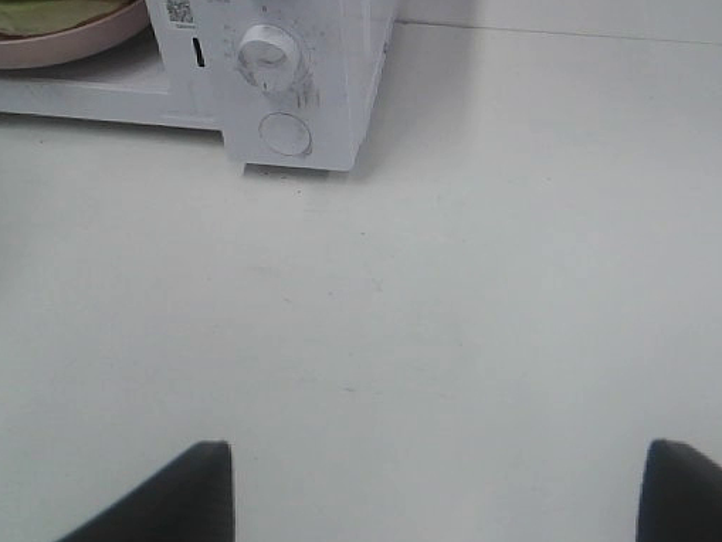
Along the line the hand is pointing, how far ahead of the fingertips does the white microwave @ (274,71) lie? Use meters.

Approx. 0.365 m

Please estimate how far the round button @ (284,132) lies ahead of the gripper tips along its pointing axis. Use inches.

Approx. 16.1 in

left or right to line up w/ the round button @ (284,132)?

Left

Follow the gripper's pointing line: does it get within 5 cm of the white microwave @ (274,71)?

Nope

